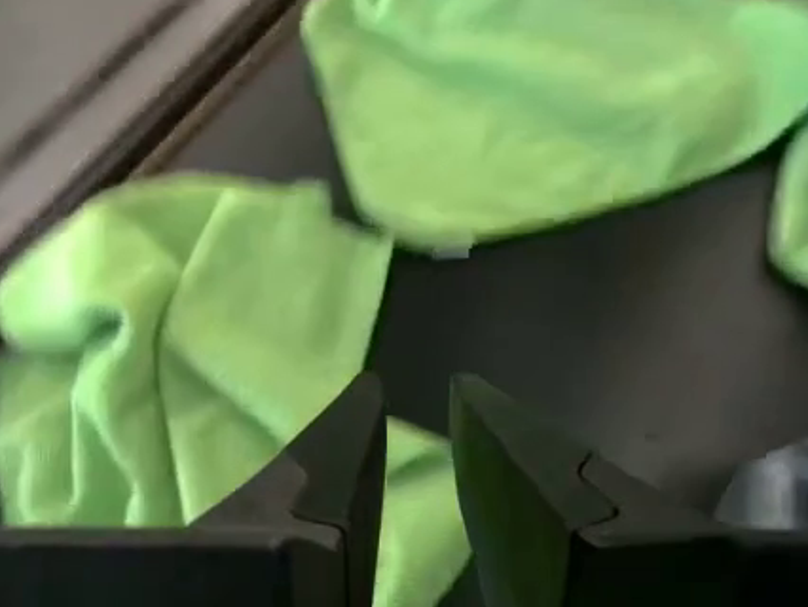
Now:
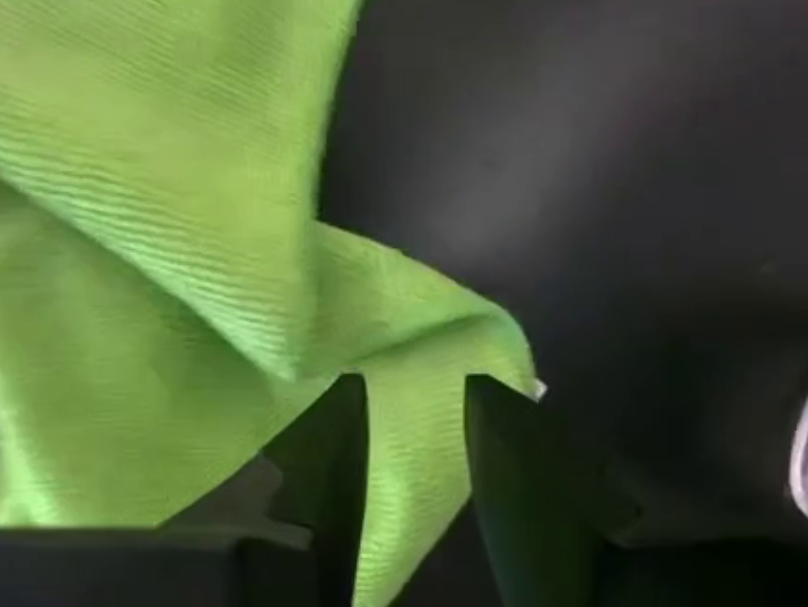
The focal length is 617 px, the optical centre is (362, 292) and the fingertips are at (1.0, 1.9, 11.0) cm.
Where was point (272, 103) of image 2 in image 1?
[335, 356]
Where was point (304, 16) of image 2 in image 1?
[352, 319]
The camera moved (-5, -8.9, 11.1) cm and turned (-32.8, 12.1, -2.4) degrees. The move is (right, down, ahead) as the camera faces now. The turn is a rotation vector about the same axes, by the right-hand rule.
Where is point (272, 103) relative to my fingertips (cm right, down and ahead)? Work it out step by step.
Same point in image 1: (335, 356)
Lens distortion: small
Corrected for the turn = (335, 356) rotated by (32.8, -12.1, 2.4) degrees = (191, -31)
Disparity in y = -31 − 103 = -134 px
Pixels from centre = -31 − 292 = -323 px
Depth = (focal length × move down − pixels from centre × move ahead) ÷ disparity = (617 × (-8.9) − (-323) × 11.1) ÷ (-134) = (-5491.3 − (-3585.3)) ÷ (-134) = -1906 ÷ (-134) = 14.2 cm
Right of the camera = (x − centre x) × depth ÷ focal length = (272 − 362) × 14.2 ÷ 617 = -2.1 cm
Down from the camera = (y − centre y) × depth ÷ focal length = (103 − 292) × 14.2 ÷ 617 = -4.3 cm
From the fingertips = (right, down, depth) − fingertips = (-2.1, -4.3, 14.2) − (1.0, 1.9, 11.0) = (-3.1, -6.2, 3.2) cm
Between the fingers? no
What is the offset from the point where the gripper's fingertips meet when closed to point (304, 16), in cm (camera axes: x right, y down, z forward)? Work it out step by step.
Same point in image 1: (352, 319)
Lens distortion: small
Corrected for the turn = (352, 319) rotated by (32.8, -12.1, 2.4) degrees = (210, -79)
Disparity in y = -79 − 16 = -95 px
Pixels from centre = -79 − 292 = -371 px
Depth = (focal length × move down − pixels from centre × move ahead) ÷ disparity = (617 × (-8.9) − (-371) × 11.1) ÷ (-95) = (-5491.3 − (-4118.1)) ÷ (-95) = -1373.2 ÷ (-95) = 14.5 cm
Right of the camera = (x − centre x) × depth ÷ focal length = (304 − 362) × 14.5 ÷ 617 = -1.4 cm
Down from the camera = (y − centre y) × depth ÷ focal length = (16 − 292) × 14.5 ÷ 617 = -6.5 cm
From the fingertips = (right, down, depth) − fingertips = (-1.4, -6.5, 14.5) − (1.0, 1.9, 11.0) = (-2.4, -8.4, 3.5) cm
Between the fingers? no
